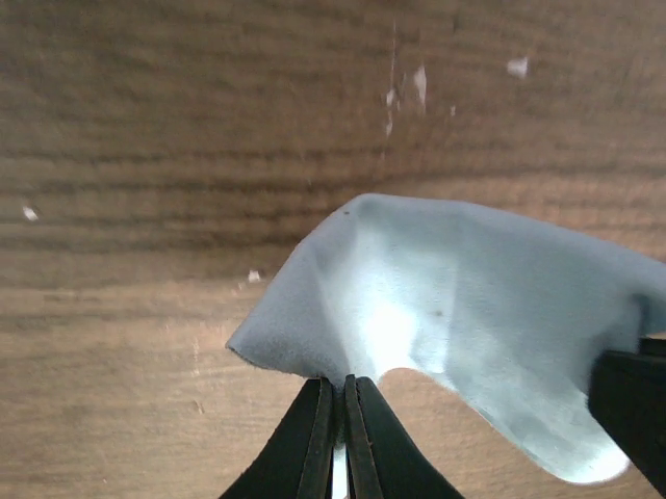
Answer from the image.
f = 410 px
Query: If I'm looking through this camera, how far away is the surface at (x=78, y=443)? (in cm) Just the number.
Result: 14.0
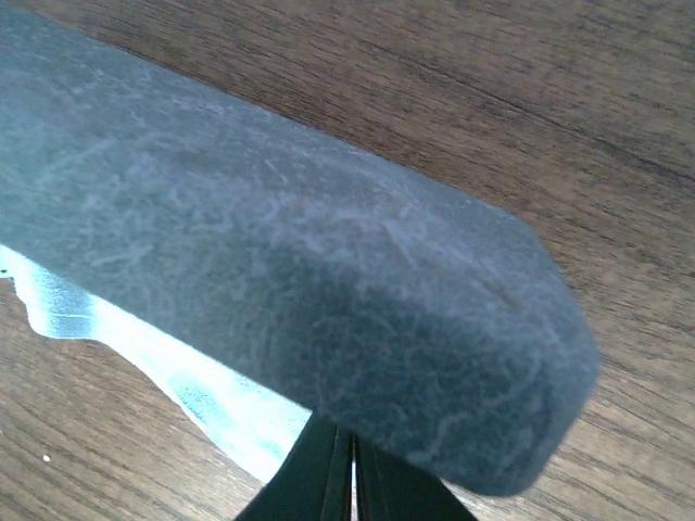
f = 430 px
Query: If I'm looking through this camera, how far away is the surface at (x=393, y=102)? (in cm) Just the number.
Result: 11.3
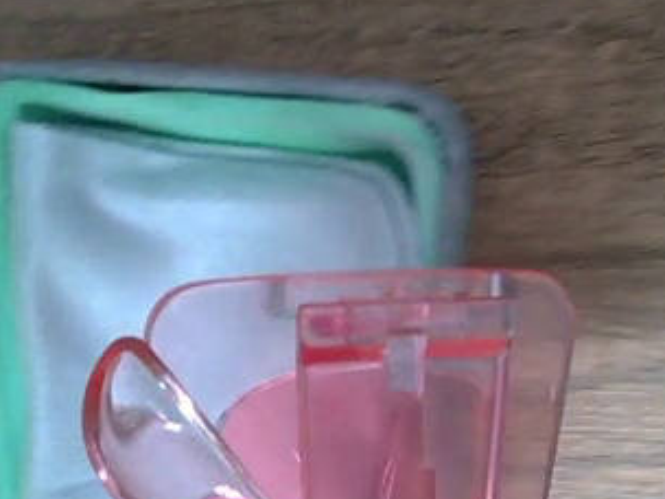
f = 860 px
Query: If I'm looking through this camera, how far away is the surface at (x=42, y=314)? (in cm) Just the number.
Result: 13.8
